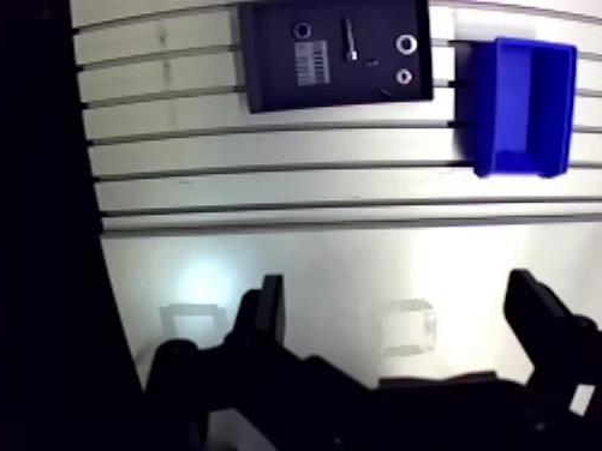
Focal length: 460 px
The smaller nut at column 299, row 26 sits 19 in from the camera.
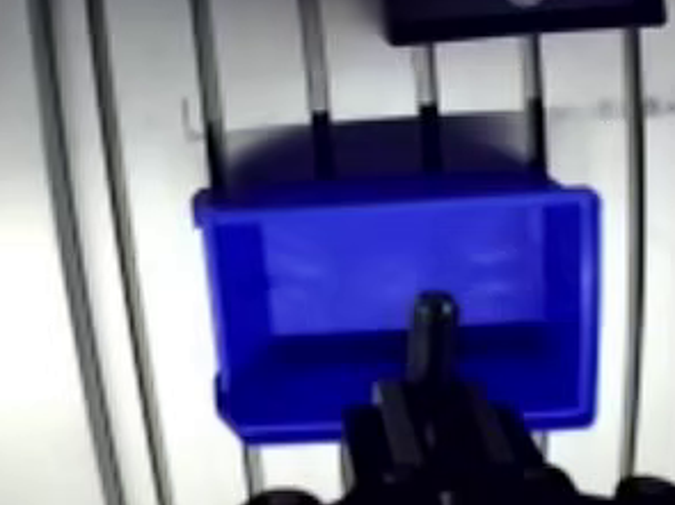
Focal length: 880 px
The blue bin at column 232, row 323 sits 16 in from the camera.
